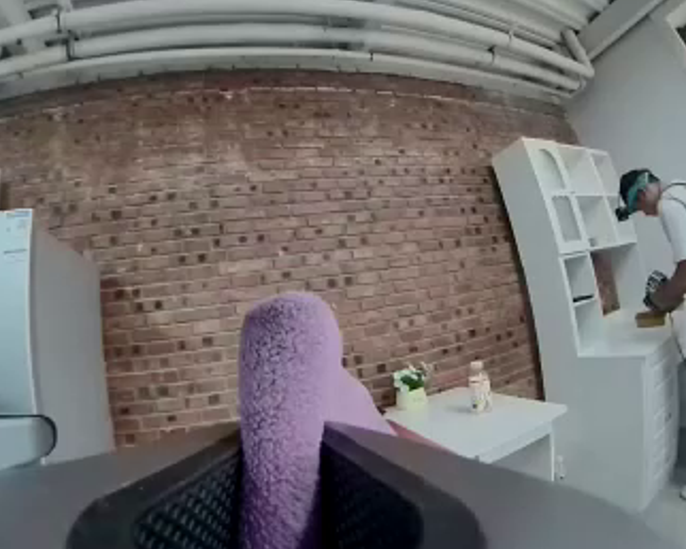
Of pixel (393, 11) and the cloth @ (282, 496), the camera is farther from pixel (393, 11).
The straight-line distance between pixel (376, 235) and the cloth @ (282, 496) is 1.50 metres.
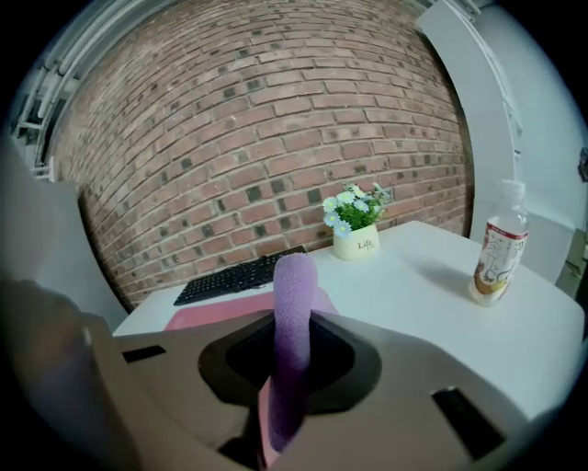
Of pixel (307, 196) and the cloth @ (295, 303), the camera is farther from pixel (307, 196).
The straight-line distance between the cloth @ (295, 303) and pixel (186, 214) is 0.50 metres.
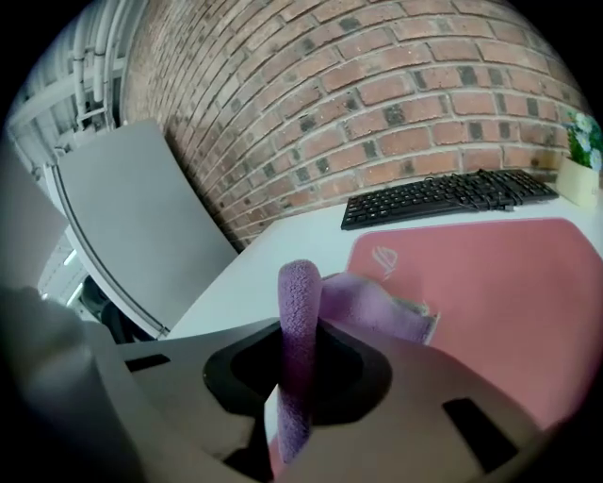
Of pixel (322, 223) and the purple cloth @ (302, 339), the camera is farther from pixel (322, 223).
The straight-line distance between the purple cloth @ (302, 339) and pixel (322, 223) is 0.28 metres.
